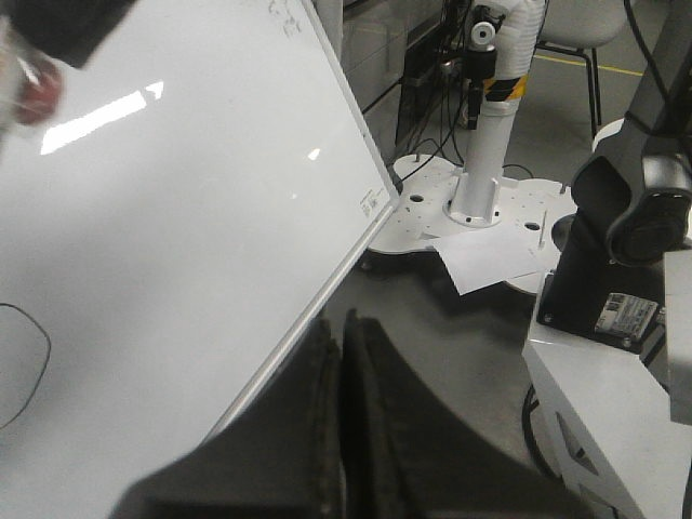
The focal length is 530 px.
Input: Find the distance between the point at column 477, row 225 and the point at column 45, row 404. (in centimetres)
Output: 175.6
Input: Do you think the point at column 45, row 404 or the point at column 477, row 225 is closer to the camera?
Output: point at column 45, row 404
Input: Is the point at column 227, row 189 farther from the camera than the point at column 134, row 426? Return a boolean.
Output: True
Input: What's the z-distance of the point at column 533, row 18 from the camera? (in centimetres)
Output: 143.5
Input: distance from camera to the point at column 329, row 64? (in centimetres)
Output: 74.5
